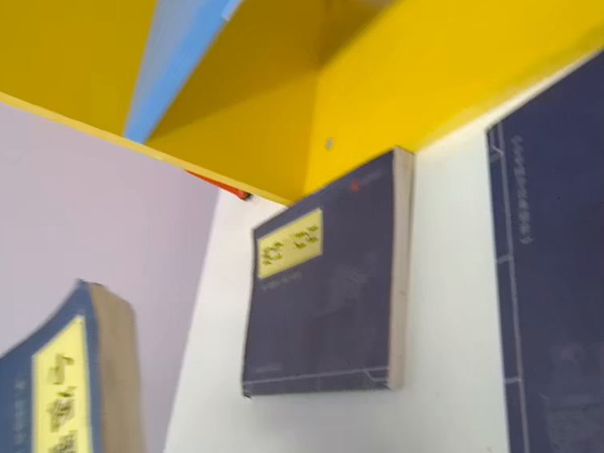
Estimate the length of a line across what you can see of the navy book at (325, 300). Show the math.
True size ≈ 12.9 cm
Opposite edges: (321, 390), (332, 183)
Size in the image = √((332 − 321)² + (390 − 183)²) = 207 px
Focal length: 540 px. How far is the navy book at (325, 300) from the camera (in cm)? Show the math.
Distance from the camera = focal length × true size ÷ size in the image = 540 × 12.9 ÷ 207 = 33.7 cm
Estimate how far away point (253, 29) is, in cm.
41.2
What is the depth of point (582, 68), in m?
0.21
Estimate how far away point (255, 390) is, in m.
0.41
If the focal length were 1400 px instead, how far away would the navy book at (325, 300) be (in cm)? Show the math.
Distance from the camera = focal length × true size ÷ size in the image = 1400 × 12.9 ÷ 207 = 87.2 cm
